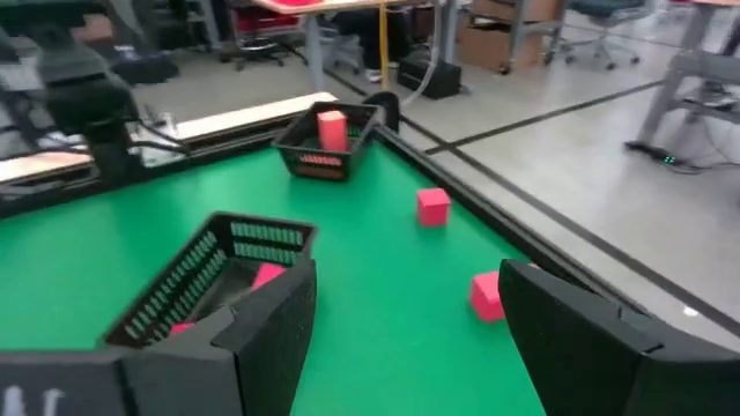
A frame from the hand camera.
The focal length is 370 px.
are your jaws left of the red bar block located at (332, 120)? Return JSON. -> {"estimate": false}
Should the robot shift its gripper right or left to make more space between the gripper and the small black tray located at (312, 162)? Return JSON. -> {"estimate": "right"}
